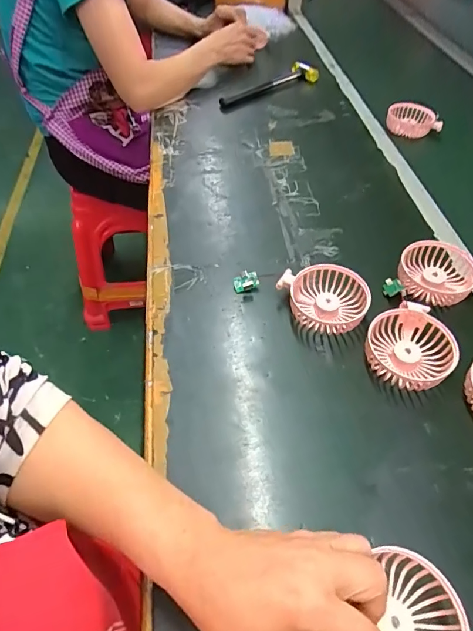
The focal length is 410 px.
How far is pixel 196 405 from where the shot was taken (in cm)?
41.7

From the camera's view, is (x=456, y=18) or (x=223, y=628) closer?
(x=223, y=628)

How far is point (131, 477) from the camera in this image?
31.0cm

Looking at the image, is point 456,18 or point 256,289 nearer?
point 256,289

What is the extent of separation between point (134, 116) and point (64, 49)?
0.173 m

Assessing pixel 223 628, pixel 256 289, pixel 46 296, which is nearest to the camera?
pixel 223 628

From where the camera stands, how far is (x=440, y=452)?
0.387 meters

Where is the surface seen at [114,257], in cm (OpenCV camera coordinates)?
(-44.7, -21.1, 150.8)

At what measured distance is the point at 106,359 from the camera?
1.258m

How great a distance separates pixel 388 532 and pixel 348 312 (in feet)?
0.743

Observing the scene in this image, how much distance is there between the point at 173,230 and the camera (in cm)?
59.1

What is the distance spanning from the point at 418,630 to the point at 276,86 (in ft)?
2.887

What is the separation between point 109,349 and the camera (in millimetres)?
1264

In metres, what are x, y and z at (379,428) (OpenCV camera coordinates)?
(0.140, 0.109, 0.402)

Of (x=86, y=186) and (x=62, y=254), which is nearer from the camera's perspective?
(x=86, y=186)

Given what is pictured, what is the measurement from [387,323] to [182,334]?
0.229 m

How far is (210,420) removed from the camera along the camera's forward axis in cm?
40.8

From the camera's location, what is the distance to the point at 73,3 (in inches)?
26.93

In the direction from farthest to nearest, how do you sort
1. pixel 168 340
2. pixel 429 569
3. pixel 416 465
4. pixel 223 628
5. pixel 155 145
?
1. pixel 155 145
2. pixel 168 340
3. pixel 416 465
4. pixel 429 569
5. pixel 223 628

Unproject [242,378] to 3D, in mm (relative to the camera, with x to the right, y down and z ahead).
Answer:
(6, 67, 439)

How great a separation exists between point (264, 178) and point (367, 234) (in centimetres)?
18.3

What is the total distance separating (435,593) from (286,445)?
156 mm

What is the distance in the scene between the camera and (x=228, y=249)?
1.841ft
